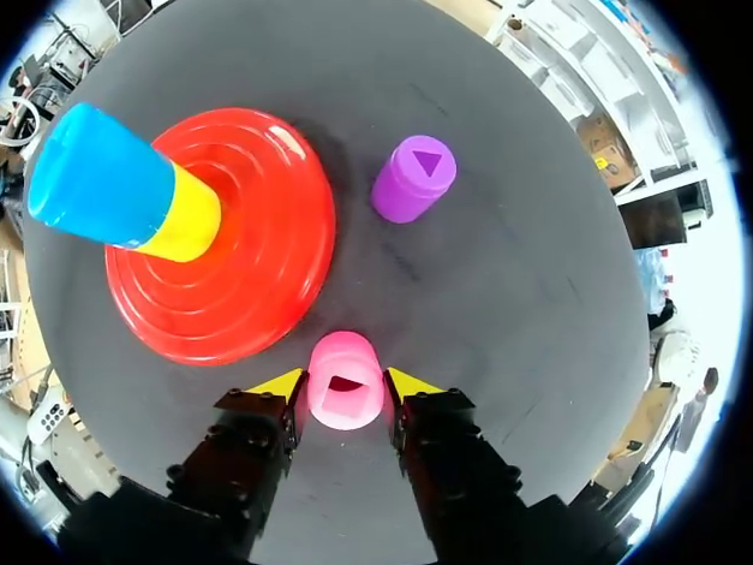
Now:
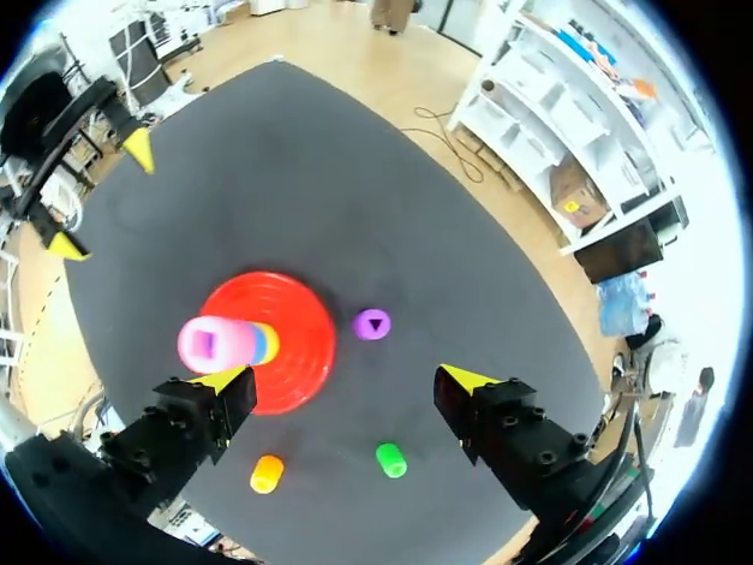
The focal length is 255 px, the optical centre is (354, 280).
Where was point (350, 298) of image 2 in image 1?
[364, 155]
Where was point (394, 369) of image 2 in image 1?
[443, 289]
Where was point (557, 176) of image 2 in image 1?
[586, 129]
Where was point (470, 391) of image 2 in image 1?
on the gripper
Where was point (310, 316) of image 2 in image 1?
[285, 170]
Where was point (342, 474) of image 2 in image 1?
[340, 477]
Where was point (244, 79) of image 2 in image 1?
out of view
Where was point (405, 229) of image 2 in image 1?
[448, 82]
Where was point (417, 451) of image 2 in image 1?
hidden
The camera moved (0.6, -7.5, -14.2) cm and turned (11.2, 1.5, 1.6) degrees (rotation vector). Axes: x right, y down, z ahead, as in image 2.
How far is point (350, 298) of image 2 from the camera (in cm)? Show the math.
Same point in image 1: (364, 155)
Lens distortion: too large to triangulate
Depth by eye: about 31.4 cm
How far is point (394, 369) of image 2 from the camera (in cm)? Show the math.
Same point in image 1: (443, 289)
Lens distortion: small
Without the rotation = (443, 289) rotated by (-11.2, -1.5, -1.6) degrees = (439, 337)
Parallax in x = 439 - 394 = 45 px
Pixels from centre = 439 - 354 = 85 px
Depth = (focal length * move right - pixels from centre * move ahead) / parallax = (255 * 0.6 - 85 * (-14.2)) / 45 = (153 - (-1207)) / 45 = 1360 / 45 = 30.2 cm
